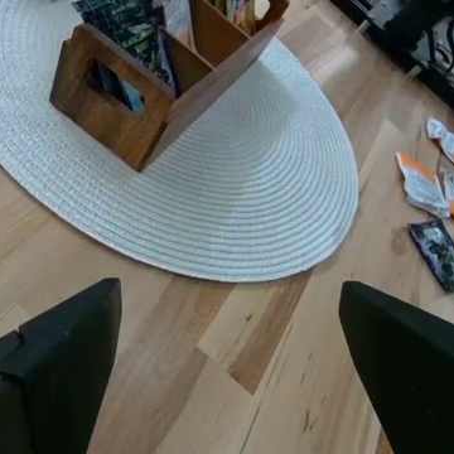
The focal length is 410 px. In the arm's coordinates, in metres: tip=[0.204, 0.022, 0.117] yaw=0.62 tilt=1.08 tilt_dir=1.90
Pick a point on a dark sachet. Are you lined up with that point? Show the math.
Dark sachet: pixel (435, 245)
Going straight down, the gripper lands at: (104, 409)
Gap right in the image ≈ 0.307 m
Gap up in the image ≈ 0.185 m
Image right, in the arm's axes = (cos(yaw), sin(yaw)) = (cos(0.62), sin(0.62)) = (0.814, 0.581)
Image up, in the arm's axes = (-sin(yaw), cos(yaw)) = (-0.581, 0.814)
Move = gap right · image right + gap up · image up = 0.307 · (0.814, 0.581) + 0.185 · (-0.581, 0.814) = (0.142, 0.329) m
Target = tip + move = (0.204, 0.022) + (0.142, 0.329) = (0.346, 0.351) m
Length of the move = √(0.142² + 0.329²) = 0.358 m
Lined up (within 0.02 m)? 0.358 ≥ 0.02, so no
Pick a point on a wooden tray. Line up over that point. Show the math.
Wooden tray: pixel (136, 134)
Going straight down, the gripper lands at: (104, 409)
Gap right in the image ≈ -0.012 m, after correcting for the viewing angle (in raw pixels, the point is right of the landing spot)
Gap up in the image ≈ 0.160 m
Image right, in the arm's axes = (cos(yaw), sin(yaw)) = (cos(0.62), sin(0.62)) = (0.814, 0.581)
Image up, in the arm's axes = (-sin(yaw), cos(yaw)) = (-0.581, 0.814)
Move = gap right · image right + gap up · image up = -0.012 · (0.814, 0.581) + 0.160 · (-0.581, 0.814) = (-0.103, 0.123) m
Target = tip + move = (0.204, 0.022) + (-0.103, 0.123) = (0.101, 0.145) m
Length of the move = √((-0.103)² + 0.123²) = 0.160 m
Lined up before the move (within 0.02 m)? 0.160 ≥ 0.02, so no
